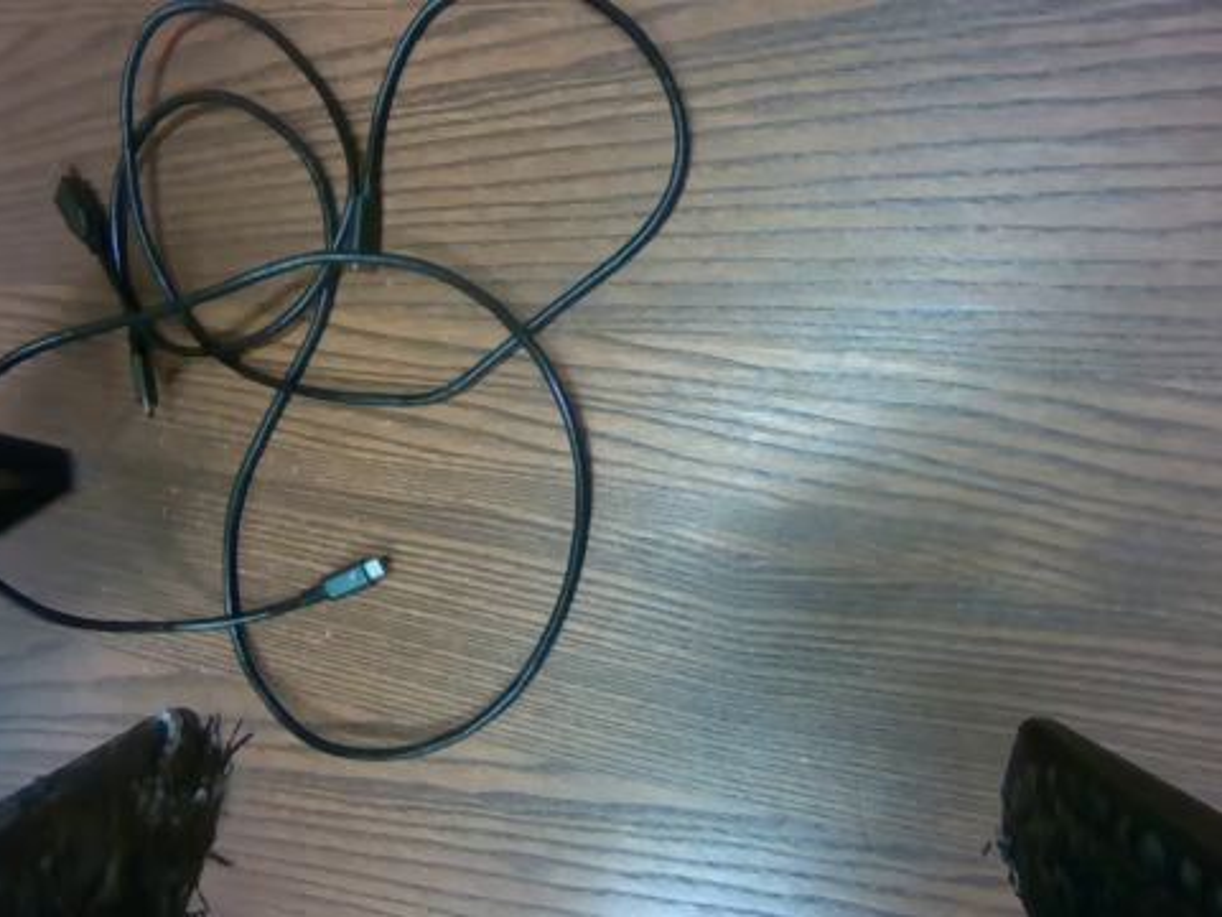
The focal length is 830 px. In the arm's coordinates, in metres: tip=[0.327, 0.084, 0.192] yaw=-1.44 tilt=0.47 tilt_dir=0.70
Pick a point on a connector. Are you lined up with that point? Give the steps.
Connector: pixel (367, 571)
Going straight down, the gripper lands at: (781, 536)
Gap right in the image ≈ -0.163 m
Gap up in the image ≈ -0.020 m
Image right, in the arm's axes = (cos(yaw), sin(yaw)) = (cos(-1.44), sin(-1.44)) = (0.130, -0.991)
Image up, in the arm's axes = (-sin(yaw), cos(yaw)) = (0.991, 0.130)
Move = gap right * image right + gap up * image up = -0.163 * (0.130, -0.991) + (-0.020) * (0.991, 0.130) = (-0.041, 0.159) m
Goal = tip + move = (0.327, 0.084) + (-0.041, 0.159) = (0.286, 0.243) m
Distance to move = sqrt((-0.041)^2 + 0.159^2) = 0.164 m
Lined up (within 0.02 m)? 0.164 >= 0.02, so no
